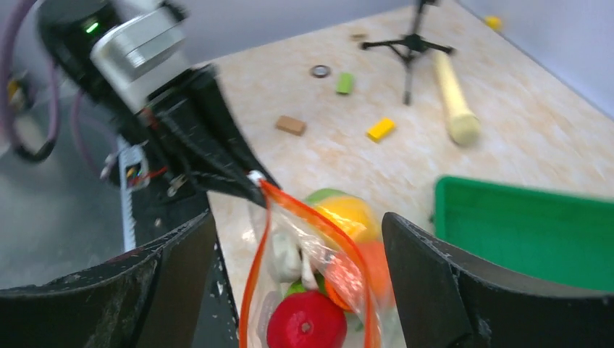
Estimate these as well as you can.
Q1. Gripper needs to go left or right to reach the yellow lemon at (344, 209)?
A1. Right

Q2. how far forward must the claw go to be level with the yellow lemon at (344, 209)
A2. 103mm

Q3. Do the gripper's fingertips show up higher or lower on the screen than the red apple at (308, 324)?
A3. Higher

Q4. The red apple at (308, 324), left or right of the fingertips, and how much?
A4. Right 5mm

